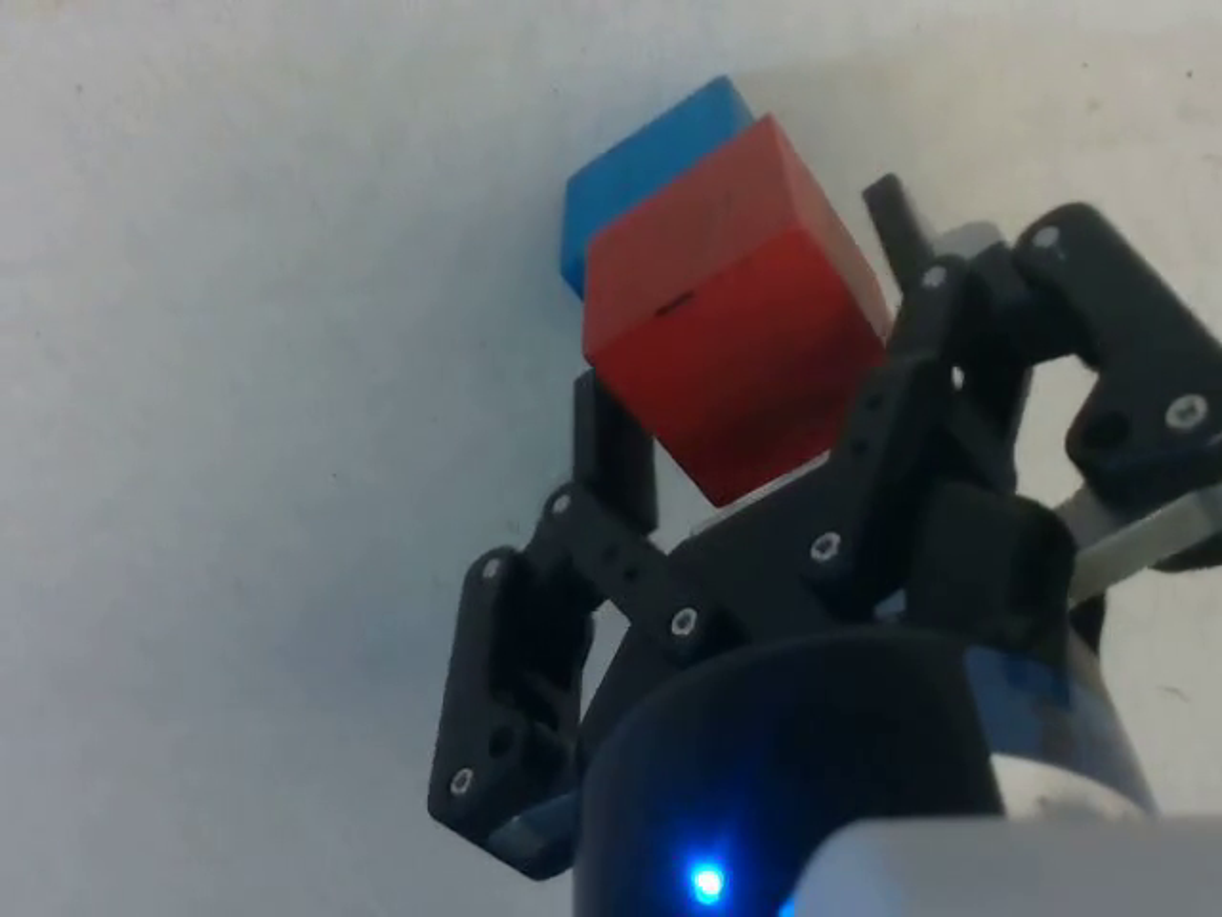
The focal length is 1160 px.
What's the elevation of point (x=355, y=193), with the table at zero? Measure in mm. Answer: 0 mm
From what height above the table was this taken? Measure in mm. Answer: 292 mm
